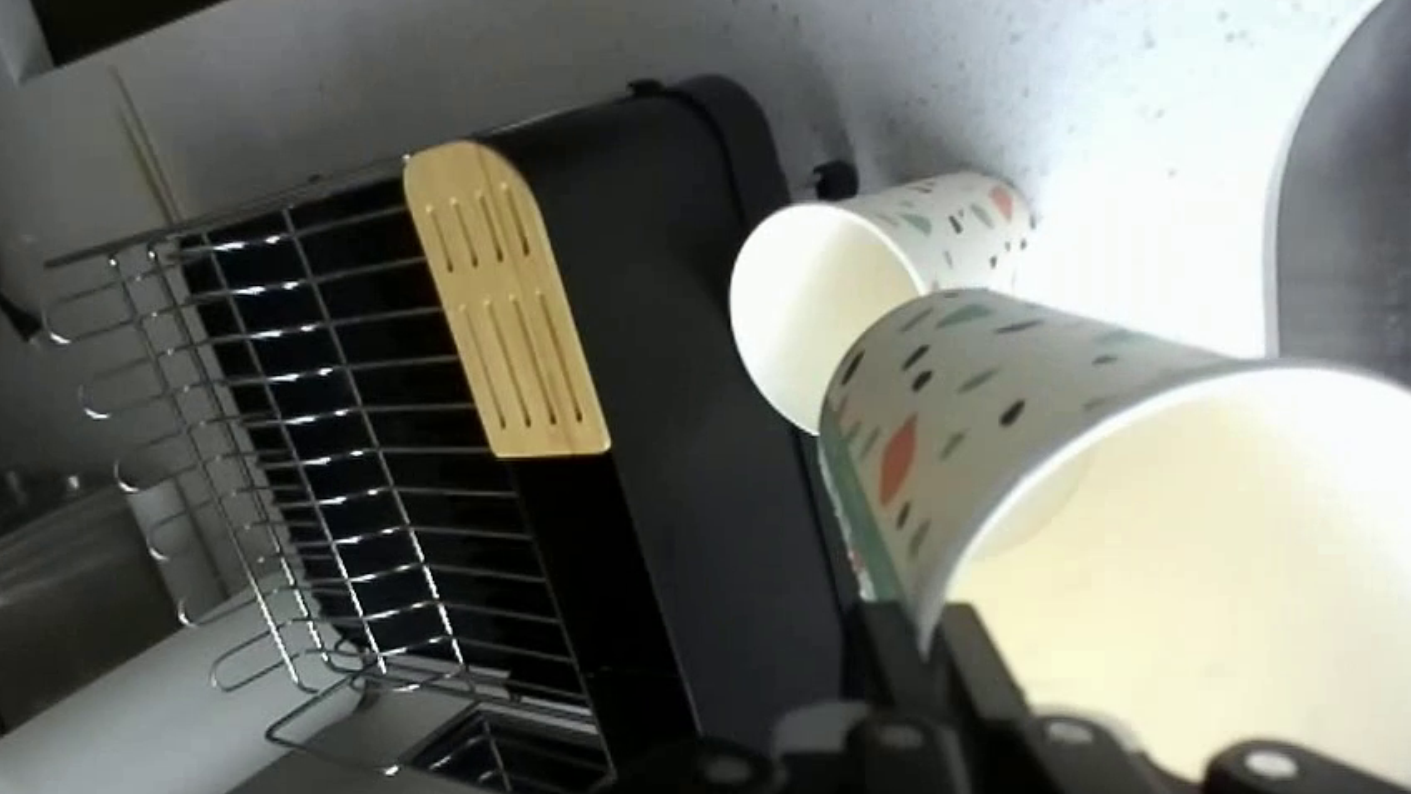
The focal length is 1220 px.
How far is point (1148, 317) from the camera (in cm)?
47.7
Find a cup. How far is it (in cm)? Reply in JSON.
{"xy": [837, 260], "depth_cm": 43.7}
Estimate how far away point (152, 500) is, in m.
1.166
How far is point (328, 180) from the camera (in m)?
0.638
